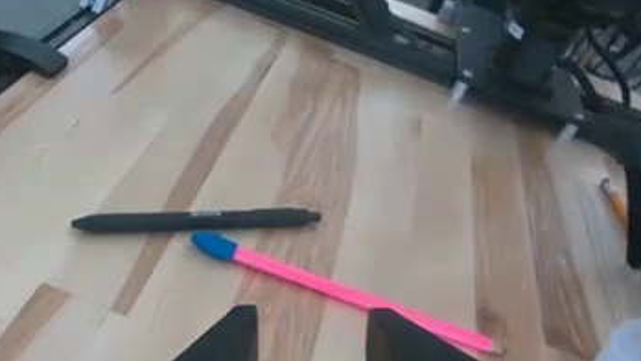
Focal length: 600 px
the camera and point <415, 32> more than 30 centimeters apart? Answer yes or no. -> Yes
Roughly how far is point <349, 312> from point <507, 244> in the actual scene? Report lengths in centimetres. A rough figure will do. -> 15
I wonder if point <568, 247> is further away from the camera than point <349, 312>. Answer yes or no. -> Yes
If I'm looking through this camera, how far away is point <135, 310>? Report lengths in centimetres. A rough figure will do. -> 27
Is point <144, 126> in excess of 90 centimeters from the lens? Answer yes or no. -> No
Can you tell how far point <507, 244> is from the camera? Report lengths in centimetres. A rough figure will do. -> 42
